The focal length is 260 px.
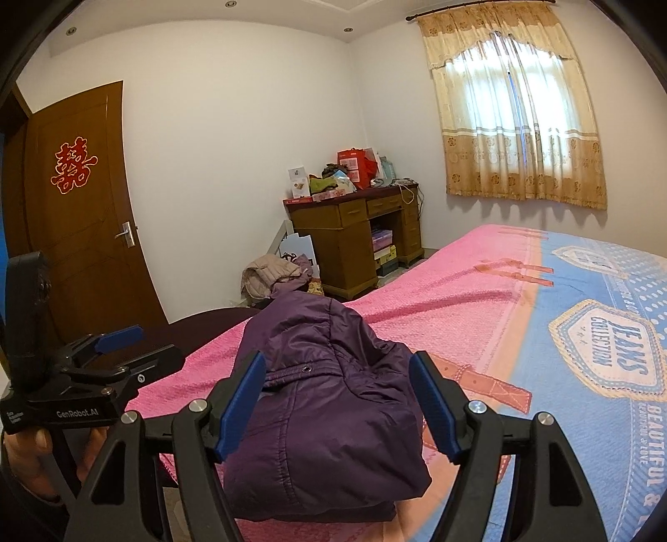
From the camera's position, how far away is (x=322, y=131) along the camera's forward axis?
2.045m

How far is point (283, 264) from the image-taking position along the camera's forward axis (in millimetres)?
1848

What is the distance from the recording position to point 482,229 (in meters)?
1.137

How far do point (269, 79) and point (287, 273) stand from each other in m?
1.639

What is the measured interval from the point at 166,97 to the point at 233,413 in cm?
203.2

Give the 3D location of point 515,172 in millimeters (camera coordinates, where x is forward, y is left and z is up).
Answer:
(1504, -1389, 897)

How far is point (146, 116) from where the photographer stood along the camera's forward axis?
1.058 m

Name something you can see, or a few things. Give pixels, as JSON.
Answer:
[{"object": "brown door", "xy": [79, 208]}]

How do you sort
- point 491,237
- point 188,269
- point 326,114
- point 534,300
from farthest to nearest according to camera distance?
point 326,114
point 188,269
point 491,237
point 534,300

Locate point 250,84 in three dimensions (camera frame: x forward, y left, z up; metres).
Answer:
(1.479, 0.671, 1.603)

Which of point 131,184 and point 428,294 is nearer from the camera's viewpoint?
point 428,294

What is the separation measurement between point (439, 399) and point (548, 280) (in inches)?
28.80

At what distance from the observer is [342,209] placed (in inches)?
67.83

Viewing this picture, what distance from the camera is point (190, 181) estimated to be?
1.429 meters

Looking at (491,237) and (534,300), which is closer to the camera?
(534,300)

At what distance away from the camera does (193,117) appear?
1295 millimetres

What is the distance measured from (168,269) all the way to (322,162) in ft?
5.131

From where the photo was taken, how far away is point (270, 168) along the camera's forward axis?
181.9cm
